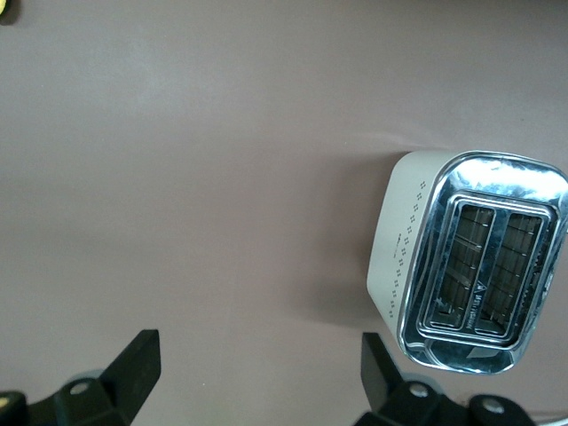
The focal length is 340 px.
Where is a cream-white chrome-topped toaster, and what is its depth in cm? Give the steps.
Position in the image: (472, 226)
Endpoints: (437, 367), (491, 152)
Apparent size = sqrt((491 - 437)^2 + (367 - 152)^2) = 222 px
Actual size: about 24.9 cm
Depth = focal length * actual size / apparent size = 340 * 24.9 / 222 = 38.1 cm
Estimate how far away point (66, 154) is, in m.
0.515
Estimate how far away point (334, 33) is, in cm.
48.7
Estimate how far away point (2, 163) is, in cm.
51.7
